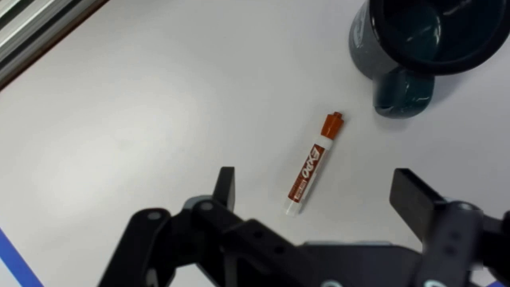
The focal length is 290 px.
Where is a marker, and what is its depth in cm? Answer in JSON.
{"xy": [310, 166], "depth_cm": 31.7}
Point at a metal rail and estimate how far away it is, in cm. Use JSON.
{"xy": [31, 36], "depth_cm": 32.0}
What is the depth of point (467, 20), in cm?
25.0
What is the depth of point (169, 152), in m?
0.336
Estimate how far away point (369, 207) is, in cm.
32.4
